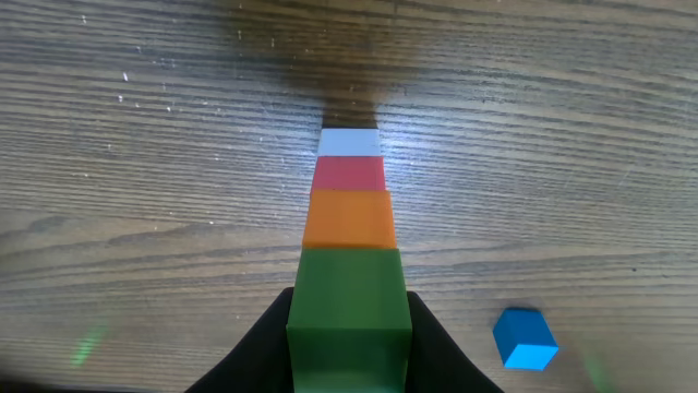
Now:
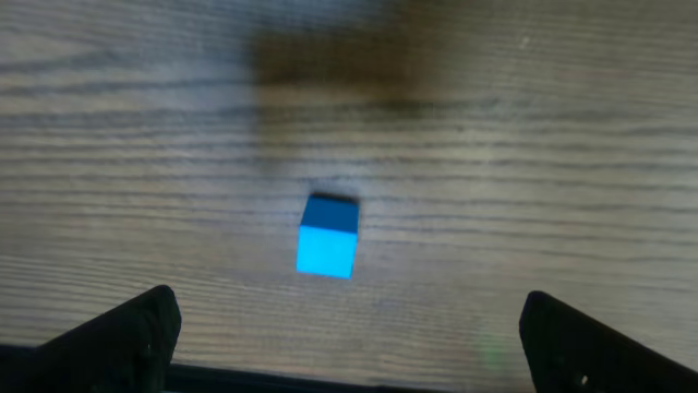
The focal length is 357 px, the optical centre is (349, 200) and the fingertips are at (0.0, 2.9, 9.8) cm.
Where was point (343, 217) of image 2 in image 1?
[536, 325]
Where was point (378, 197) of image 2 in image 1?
[558, 307]
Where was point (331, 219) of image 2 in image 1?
[528, 329]
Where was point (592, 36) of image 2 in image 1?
out of view
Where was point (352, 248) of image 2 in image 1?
[552, 354]
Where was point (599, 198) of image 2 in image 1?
out of view
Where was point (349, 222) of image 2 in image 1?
[542, 329]
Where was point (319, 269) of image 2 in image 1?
[521, 365]
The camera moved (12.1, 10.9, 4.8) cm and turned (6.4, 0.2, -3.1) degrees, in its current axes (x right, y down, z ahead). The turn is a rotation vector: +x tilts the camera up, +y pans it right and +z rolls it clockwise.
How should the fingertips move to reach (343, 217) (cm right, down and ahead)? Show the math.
Same point in image 1: (536, 325)
Lens distortion: small
Corrected for the turn = (536, 325) rotated by (-6.4, -0.2, 3.1) degrees = (535, 382)
Parallax in x = 535 - 343 = 192 px
Pixels from centre = 535 - 349 = 186 px
Depth = (focal length * move right - pixels from centre * move ahead) / parallax = (357 * 12.1 - 186 * 4.8) / 192 = (4319.7 - 892.8) / 192 = 3426.9 / 192 = 17.8 cm
Right of the camera = (x - centre x) * depth / focal length = (343 - 349) * 17.8 / 357 = -0.3 cm
Down from the camera = (y - centre y) * depth / focal length = (217 - 200) * 17.8 / 357 = 0.8 cm
From the fingertips = (right, down, depth) - fingertips = (-0.3, 0.8, 17.8) - (0.0, 2.9, 9.8) = (-0.3, -2.1, 8.0) cm
If I closed now, would that point be between the fingertips? no
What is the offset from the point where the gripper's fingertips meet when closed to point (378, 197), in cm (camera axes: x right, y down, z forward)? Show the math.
Same point in image 1: (558, 307)
Lens distortion: small
Corrected for the turn = (558, 307) rotated by (-6.4, -0.2, 3.1) degrees = (558, 364)
Parallax in x = 558 - 378 = 180 px
Pixels from centre = 558 - 349 = 209 px
Depth = (focal length * move right - pixels from centre * move ahead) / parallax = (357 * 12.1 - 209 * 4.8) / 180 = (4319.7 - 1003.2) / 180 = 3316.5 / 180 = 18.4 cm
Right of the camera = (x - centre x) * depth / focal length = (378 - 349) * 18.4 / 357 = 1.5 cm
Down from the camera = (y - centre y) * depth / focal length = (197 - 200) * 18.4 / 357 = -0.2 cm
From the fingertips = (right, down, depth) - fingertips = (1.5, -0.2, 18.4) - (0.0, 2.9, 9.8) = (1.5, -3.1, 8.6) cm
If I closed now, would that point be between the fingertips? no
